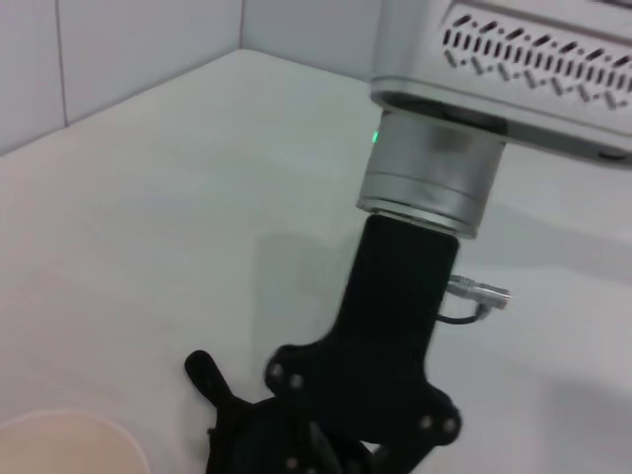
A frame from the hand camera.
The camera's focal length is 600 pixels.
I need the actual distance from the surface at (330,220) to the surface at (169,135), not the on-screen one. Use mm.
Around 212 mm, point to point.
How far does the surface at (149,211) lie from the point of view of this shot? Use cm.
It's about 51.3 cm away.
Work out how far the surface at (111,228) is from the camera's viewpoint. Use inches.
About 19.0 in.
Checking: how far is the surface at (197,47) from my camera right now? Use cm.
Approximately 81.0 cm.
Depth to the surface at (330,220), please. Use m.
It's 0.548 m away.
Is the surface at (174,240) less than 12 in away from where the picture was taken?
no
